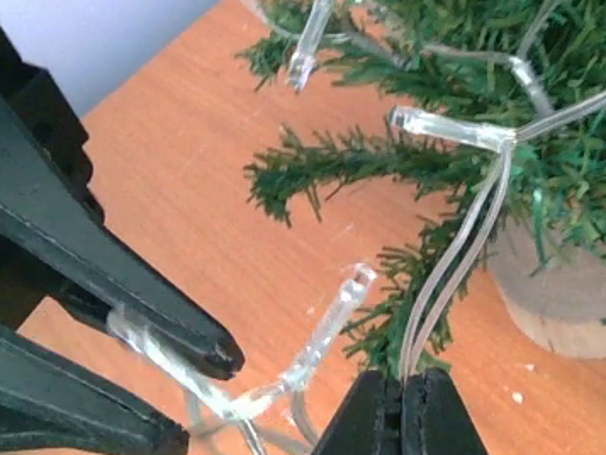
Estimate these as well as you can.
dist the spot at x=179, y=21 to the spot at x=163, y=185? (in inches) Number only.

10.6

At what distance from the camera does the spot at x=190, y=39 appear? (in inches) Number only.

27.2

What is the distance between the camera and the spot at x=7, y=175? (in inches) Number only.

5.6

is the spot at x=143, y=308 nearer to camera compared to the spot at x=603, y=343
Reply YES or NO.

YES

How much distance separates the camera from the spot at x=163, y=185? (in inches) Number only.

22.9

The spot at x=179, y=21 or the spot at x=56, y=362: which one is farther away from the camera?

spot at x=179, y=21

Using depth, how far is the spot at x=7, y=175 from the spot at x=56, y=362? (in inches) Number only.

1.6

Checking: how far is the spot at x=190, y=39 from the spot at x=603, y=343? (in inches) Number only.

20.2

